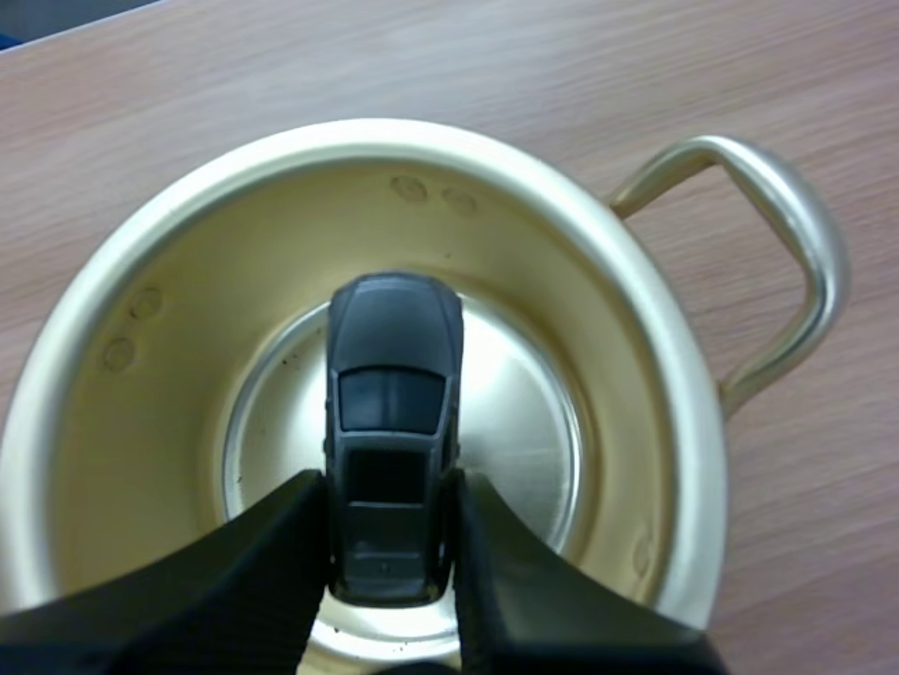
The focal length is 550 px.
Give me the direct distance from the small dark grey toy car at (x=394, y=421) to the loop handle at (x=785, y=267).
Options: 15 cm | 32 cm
15 cm
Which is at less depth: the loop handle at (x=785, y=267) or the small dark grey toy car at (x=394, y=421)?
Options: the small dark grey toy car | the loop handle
the small dark grey toy car
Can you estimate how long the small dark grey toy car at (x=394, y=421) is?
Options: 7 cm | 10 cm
7 cm
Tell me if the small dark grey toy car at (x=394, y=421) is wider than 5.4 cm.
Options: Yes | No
No
